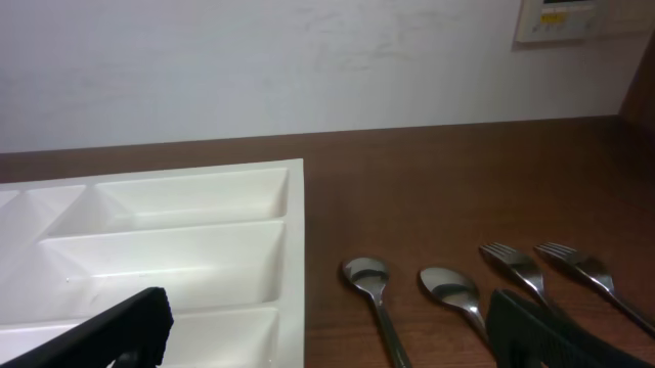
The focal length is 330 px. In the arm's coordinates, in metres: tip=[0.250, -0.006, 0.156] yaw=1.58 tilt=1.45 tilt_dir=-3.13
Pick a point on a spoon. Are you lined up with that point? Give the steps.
Spoon: at (364, 270)
Where the gripper would land if lowered vertically: below the picture
Offset right in the picture ≈ 0.029 m
Offset up in the picture ≈ 0.167 m
Picture right, in the arm's axes = (cos(yaw), sin(yaw)) = (cos(1.58), sin(1.58)) = (-0.009, 1.000)
Picture up, in the arm's axes = (-sin(yaw), cos(yaw)) = (-1.000, -0.009)
Move = offset right × picture right + offset up × picture up = 0.029 × (-0.009, 1.000) + 0.167 × (-1.000, -0.009) = (-0.167, 0.027) m
Goal = tip + move = (0.250, -0.006) + (-0.167, 0.027) = (0.083, 0.021) m
Distance to move = √((-0.167)² + 0.027²) = 0.169 m
Lined up (within 0.02 m)? 0.169 ≥ 0.02, so no
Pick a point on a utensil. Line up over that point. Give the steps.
Utensil: at (569, 260)
Where the gripper would land if lowered vertically: below the picture
Offset right in the picture ≈ 0.225 m
Offset up in the picture ≈ 0.168 m
Picture right, in the arm's axes = (cos(yaw), sin(yaw)) = (cos(1.58), sin(1.58)) = (-0.009, 1.000)
Picture up, in the arm's axes = (-sin(yaw), cos(yaw)) = (-1.000, -0.009)
Move = offset right × picture right + offset up × picture up = 0.225 × (-0.009, 1.000) + 0.168 × (-1.000, -0.009) = (-0.170, 0.223) m
Goal = tip + move = (0.250, -0.006) + (-0.170, 0.223) = (0.080, 0.217) m
Distance to move = √((-0.170)² + 0.223²) = 0.280 m
Already lined up (within 0.02 m)? 0.280 ≥ 0.02, so no
